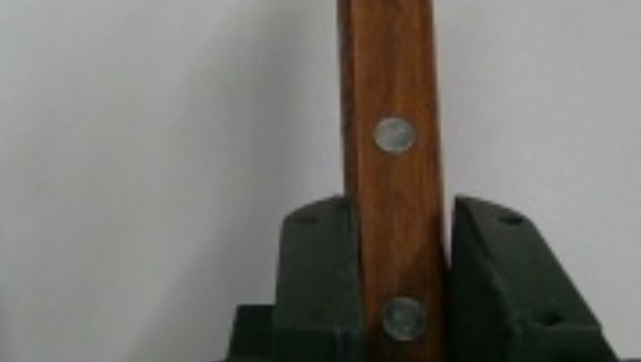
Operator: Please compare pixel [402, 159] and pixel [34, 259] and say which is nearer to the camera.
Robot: pixel [402, 159]
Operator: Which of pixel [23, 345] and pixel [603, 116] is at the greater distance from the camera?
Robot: pixel [603, 116]
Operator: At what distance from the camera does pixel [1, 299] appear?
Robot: 14.1 cm
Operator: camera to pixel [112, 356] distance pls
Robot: 13.8 cm
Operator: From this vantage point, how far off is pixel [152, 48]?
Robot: 17.1 cm
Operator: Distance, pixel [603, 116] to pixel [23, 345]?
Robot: 13.0 cm
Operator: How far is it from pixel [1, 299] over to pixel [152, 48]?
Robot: 6.2 cm
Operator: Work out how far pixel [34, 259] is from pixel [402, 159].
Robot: 8.1 cm
